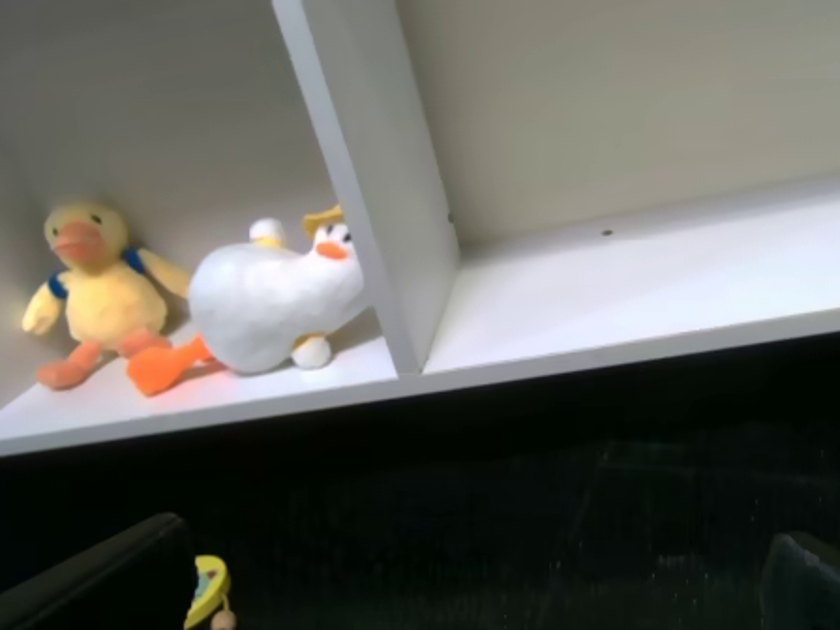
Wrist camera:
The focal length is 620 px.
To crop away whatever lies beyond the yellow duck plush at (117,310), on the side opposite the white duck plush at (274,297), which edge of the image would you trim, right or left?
left
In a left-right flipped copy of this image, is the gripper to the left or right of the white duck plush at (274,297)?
left
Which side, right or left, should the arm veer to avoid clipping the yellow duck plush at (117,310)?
right
